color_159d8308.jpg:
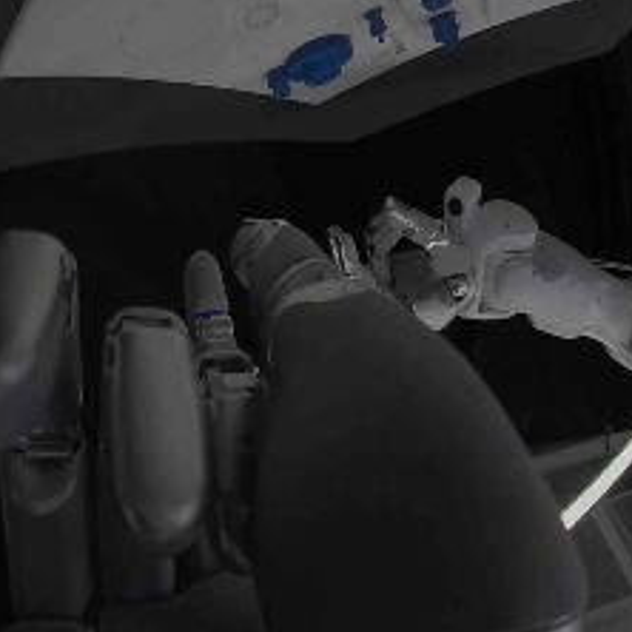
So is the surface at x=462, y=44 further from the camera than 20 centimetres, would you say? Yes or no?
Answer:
yes
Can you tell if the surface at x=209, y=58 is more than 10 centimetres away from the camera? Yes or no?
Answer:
yes
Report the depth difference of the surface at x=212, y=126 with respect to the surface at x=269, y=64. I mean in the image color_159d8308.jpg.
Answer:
12 centimetres
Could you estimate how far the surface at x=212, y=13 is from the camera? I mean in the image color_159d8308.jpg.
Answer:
20 centimetres
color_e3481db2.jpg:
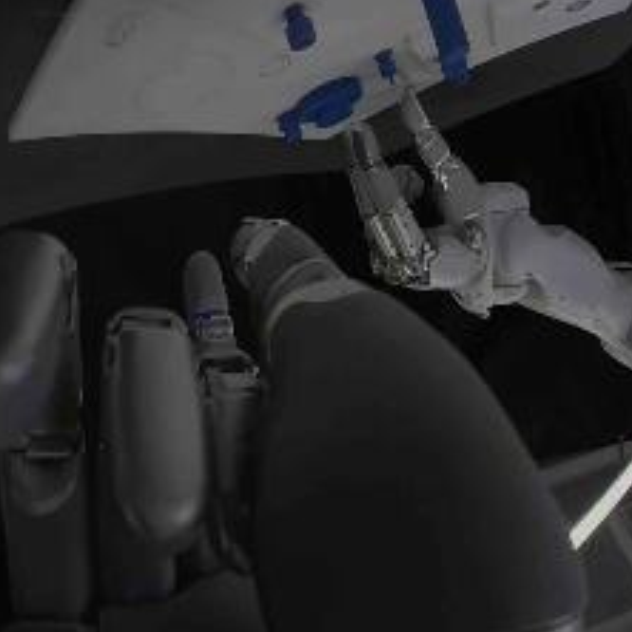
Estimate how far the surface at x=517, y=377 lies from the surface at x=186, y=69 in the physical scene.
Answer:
141 centimetres
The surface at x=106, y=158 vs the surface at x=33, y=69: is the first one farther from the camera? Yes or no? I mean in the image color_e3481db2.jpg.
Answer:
yes
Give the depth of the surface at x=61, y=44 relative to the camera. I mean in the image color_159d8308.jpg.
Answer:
15 centimetres
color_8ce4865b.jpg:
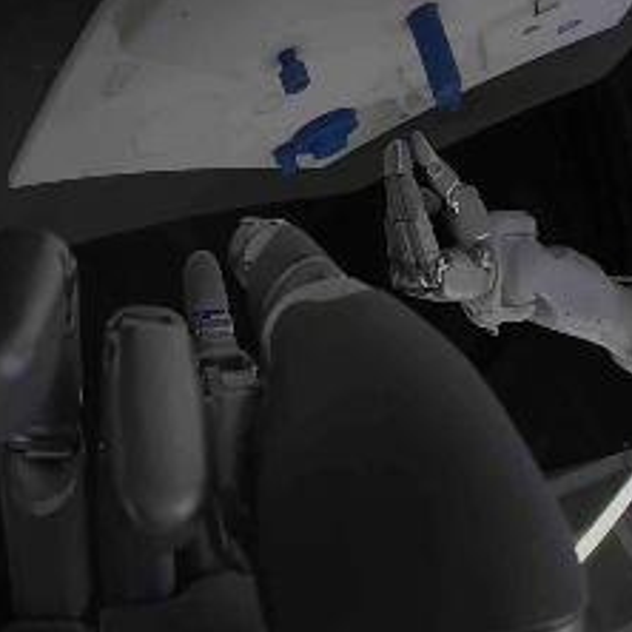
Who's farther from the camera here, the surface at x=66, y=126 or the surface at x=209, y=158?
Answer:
the surface at x=209, y=158
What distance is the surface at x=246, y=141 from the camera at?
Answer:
28 centimetres
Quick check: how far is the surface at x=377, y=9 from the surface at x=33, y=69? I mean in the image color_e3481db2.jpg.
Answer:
17 centimetres
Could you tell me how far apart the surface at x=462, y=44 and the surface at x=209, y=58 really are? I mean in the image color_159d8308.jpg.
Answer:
32 centimetres
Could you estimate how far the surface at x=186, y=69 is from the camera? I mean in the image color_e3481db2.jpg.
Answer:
19 centimetres
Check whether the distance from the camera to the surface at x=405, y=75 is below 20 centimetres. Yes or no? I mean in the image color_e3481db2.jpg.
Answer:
no
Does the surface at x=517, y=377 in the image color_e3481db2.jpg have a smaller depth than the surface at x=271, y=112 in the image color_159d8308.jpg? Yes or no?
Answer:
no
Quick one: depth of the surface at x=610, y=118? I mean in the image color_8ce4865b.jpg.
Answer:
118 centimetres
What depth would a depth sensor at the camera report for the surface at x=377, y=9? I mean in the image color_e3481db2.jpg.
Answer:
18 centimetres
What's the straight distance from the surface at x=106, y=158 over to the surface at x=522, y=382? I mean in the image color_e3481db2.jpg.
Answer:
144 centimetres
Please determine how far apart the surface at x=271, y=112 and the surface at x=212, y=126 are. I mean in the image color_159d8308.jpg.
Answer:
8 centimetres
